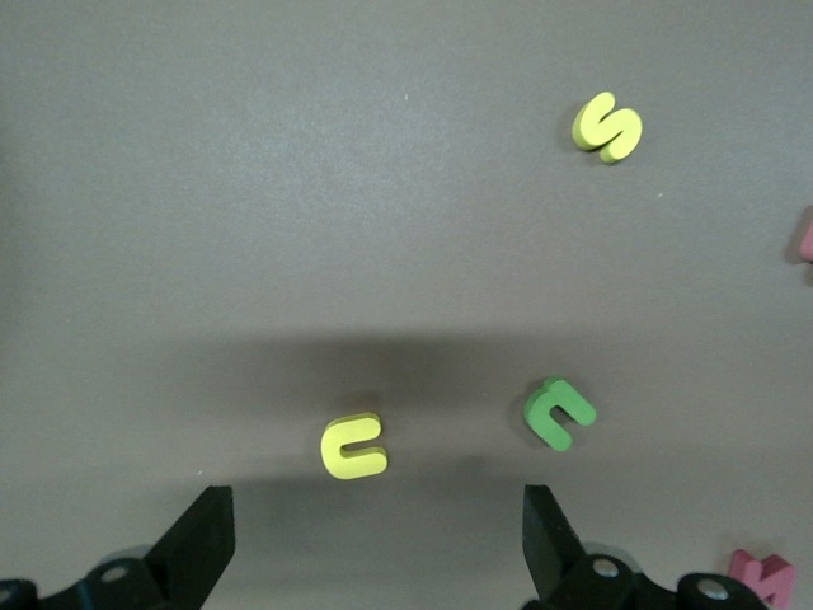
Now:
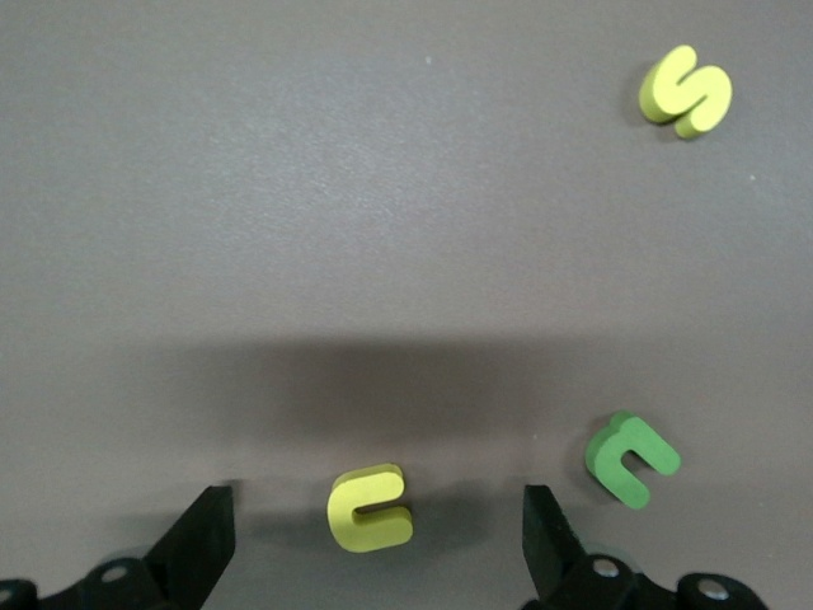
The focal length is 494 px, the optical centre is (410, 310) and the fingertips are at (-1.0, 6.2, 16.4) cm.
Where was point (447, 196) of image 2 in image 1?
[419, 204]
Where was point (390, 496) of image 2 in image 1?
[370, 436]
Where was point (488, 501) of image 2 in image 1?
[447, 442]
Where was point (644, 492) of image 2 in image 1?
[567, 438]
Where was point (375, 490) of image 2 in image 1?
[358, 432]
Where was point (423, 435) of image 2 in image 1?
[397, 390]
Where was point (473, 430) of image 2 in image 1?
[436, 390]
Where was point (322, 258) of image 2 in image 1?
[320, 251]
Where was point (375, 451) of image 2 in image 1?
[358, 403]
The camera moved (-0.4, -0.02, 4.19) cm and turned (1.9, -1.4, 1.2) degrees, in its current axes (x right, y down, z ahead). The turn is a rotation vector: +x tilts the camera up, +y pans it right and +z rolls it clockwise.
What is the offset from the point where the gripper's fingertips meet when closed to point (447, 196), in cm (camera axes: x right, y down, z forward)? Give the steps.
Same point in image 1: (419, 204)
Lens distortion: small
With the camera's turn undone = (419, 204) rotated by (-1.9, 1.4, -1.2) degrees = (429, 221)
Shift in y = 221 - 196 = 25 px
Pixels from centre = 221 - 310 = -89 px
Depth = (focal length * move down - pixels from centre * move ahead) / shift = (494 * (-0.02) - (-89) * 4.19) / 25 = (-9.88 - (-372.91)) / 25 = 363.03 / 25 = 14.5 cm
Right of the camera = (x - centre x) * depth / focal length = (447 - 410) * 14.5 / 494 = 1.1 cm
Down from the camera = (y - centre y) * depth / focal length = (196 - 310) * 14.5 / 494 = -3.3 cm
From the fingertips = (right, down, depth) - fingertips = (1.1, -3.3, 14.5) - (-1.0, 6.2, 16.4) = (2.1, -9.5, -1.9) cm
Between the fingers? no
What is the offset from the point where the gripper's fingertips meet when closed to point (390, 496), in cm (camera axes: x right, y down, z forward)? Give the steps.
Same point in image 1: (370, 436)
Lens distortion: small
With the camera's turn undone = (370, 436) rotated by (-1.9, 1.4, -1.2) degrees = (385, 454)
Shift in y = 454 - 496 = -42 px
Pixels from centre = 454 - 310 = 144 px
Depth = (focal length * move down - pixels from centre * move ahead) / shift = (494 * (-0.02) - 144 * 4.19) / (-42) = (-9.88 - 603.36) / (-42) = -613.24 / (-42) = 14.6 cm
Right of the camera = (x - centre x) * depth / focal length = (390 - 410) * 14.6 / 494 = -0.6 cm
Down from the camera = (y - centre y) * depth / focal length = (496 - 310) * 14.6 / 494 = 5.5 cm
From the fingertips = (right, down, depth) - fingertips = (-0.6, 5.5, 14.6) - (-1.0, 6.2, 16.4) = (0.4, -0.7, -1.8) cm
Between the fingers? yes
